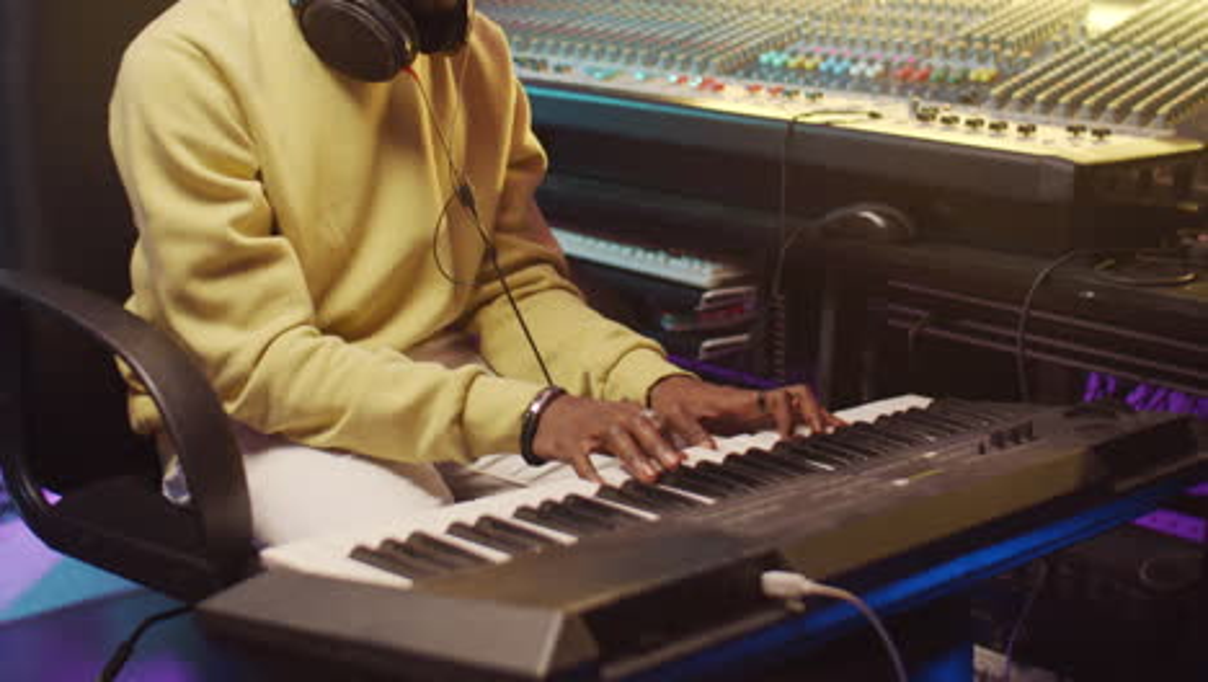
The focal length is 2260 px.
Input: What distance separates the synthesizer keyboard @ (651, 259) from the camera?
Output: 9.3 feet.
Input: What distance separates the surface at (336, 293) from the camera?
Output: 7.8 feet.
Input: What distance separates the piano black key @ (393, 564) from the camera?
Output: 5.9 feet.
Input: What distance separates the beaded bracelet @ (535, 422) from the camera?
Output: 7.0 feet.
